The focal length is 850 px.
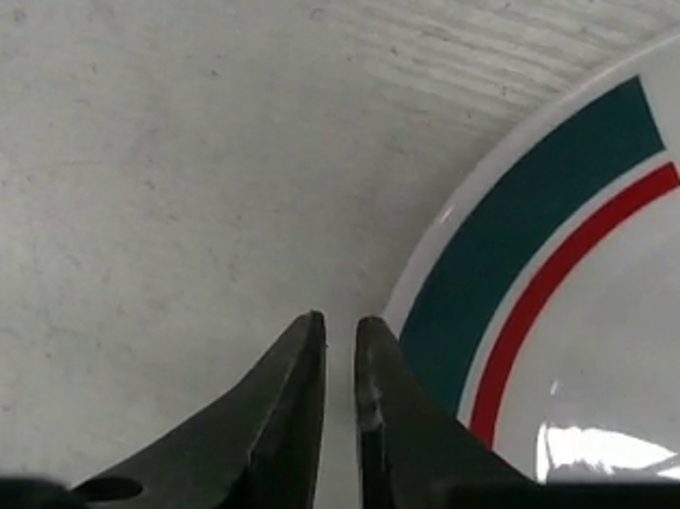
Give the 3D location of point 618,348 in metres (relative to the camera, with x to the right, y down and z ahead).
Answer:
(0.061, 0.020, 0.182)

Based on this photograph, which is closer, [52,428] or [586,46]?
[586,46]

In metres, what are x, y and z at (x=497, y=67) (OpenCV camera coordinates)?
(0.035, -0.041, 0.184)

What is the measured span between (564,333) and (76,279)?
0.116 meters

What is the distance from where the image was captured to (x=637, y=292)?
7.05 inches

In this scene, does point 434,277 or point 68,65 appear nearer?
point 434,277

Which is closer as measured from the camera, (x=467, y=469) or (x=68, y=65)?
(x=467, y=469)

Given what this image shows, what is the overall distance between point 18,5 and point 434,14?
0.099m

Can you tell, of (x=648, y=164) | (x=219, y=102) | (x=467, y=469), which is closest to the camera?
(x=467, y=469)

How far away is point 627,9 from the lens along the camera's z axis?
177mm

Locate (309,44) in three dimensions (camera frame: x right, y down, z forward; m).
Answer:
(-0.007, -0.047, 0.191)

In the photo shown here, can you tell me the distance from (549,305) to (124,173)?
0.339 feet

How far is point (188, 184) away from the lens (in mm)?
200

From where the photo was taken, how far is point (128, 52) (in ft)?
0.651

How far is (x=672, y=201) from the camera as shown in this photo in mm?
173

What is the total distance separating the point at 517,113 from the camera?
184 mm

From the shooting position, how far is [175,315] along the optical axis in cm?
20.5

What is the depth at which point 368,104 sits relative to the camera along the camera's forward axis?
19.0cm

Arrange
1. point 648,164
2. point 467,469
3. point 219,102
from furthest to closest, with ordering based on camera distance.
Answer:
point 219,102 → point 648,164 → point 467,469

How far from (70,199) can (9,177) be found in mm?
16

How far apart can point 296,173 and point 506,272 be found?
53 mm

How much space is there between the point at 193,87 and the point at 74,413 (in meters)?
0.086

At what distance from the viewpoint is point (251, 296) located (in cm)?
20.1
